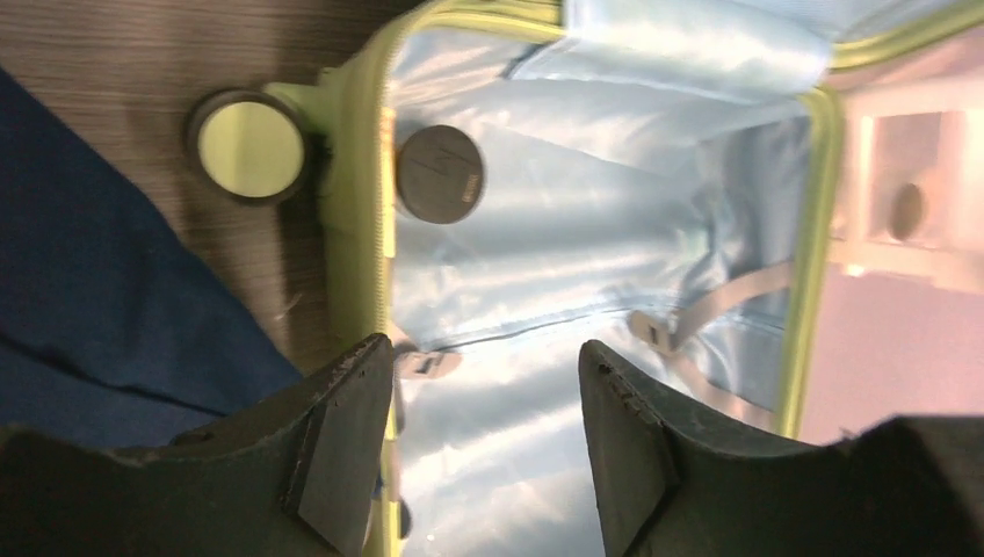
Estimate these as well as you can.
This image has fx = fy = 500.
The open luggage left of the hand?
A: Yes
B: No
A
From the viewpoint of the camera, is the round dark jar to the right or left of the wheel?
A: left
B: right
B
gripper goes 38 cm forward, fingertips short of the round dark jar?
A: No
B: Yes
A
